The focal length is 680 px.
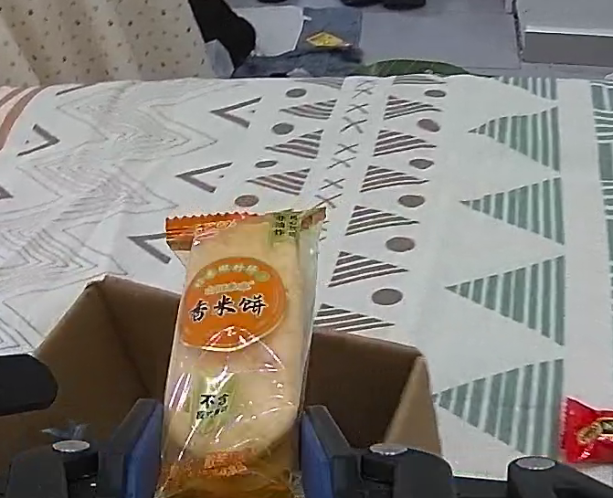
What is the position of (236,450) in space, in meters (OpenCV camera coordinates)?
(-0.012, 0.037, 0.121)

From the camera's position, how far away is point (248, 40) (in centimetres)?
161.2

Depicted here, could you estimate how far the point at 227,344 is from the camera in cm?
13.5

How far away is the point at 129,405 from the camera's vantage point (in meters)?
0.316

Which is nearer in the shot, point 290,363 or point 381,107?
point 290,363

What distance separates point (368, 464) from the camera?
0.099 m

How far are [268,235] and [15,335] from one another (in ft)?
1.005

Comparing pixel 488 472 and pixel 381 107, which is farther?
pixel 381 107

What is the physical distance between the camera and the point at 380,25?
5.424 feet

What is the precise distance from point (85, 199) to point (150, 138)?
0.288ft

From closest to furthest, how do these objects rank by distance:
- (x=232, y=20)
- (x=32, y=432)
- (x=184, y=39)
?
(x=32, y=432) → (x=184, y=39) → (x=232, y=20)

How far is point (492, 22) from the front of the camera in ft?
5.240

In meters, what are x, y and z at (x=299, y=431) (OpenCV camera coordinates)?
(-0.001, 0.034, 0.124)

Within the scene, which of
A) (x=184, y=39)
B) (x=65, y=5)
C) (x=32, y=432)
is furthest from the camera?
(x=184, y=39)

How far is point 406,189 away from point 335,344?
23.8 cm

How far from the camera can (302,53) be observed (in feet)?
5.198

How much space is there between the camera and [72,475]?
0.090 metres

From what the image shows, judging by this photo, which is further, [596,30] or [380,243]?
[596,30]

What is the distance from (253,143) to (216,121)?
4.9 cm

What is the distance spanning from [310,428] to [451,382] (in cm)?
23.0

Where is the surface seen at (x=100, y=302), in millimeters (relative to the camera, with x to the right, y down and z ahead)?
(-89, 24, 287)

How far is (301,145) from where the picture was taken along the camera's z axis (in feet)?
1.719

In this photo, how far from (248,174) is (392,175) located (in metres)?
0.109
